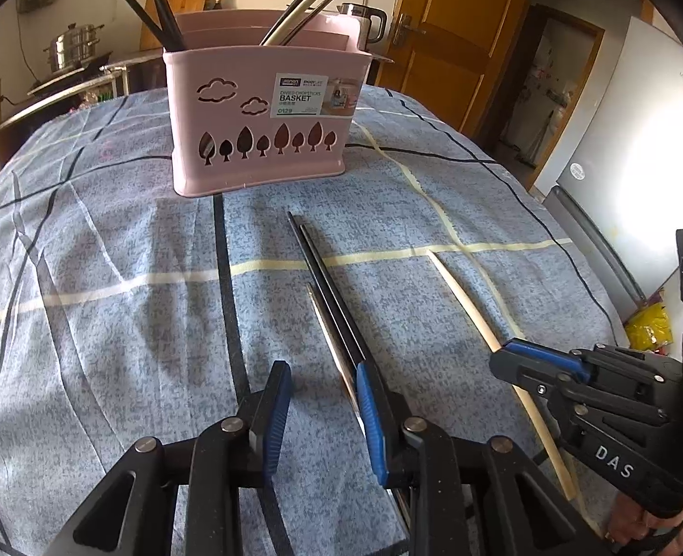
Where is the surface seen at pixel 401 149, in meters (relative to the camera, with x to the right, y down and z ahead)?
(0.070, -0.148, 0.308)

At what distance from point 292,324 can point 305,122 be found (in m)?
0.150

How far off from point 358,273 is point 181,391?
115 mm

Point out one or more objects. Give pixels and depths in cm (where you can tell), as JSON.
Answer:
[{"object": "steel pot", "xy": [72, 50]}, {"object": "pink chopstick basket", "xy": [259, 119], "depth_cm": 17.5}, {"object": "white fridge", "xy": [627, 119]}, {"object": "wooden door", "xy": [462, 33]}]

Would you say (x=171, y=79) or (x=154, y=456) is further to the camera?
(x=171, y=79)

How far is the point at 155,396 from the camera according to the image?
0.101 metres

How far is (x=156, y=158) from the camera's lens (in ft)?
0.695

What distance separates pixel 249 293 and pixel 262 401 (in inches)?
2.80

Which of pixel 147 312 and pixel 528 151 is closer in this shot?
pixel 147 312

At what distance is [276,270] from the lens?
6.27 inches

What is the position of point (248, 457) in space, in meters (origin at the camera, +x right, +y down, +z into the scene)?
(-0.023, 0.045, 0.061)

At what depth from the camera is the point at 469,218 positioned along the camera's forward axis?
0.240 meters

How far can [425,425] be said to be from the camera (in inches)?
2.90

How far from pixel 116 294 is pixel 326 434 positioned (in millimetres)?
132

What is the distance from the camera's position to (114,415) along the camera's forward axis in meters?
0.088

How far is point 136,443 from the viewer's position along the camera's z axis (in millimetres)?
55

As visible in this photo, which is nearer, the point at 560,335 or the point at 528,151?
the point at 560,335

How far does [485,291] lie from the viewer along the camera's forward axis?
7.26 inches
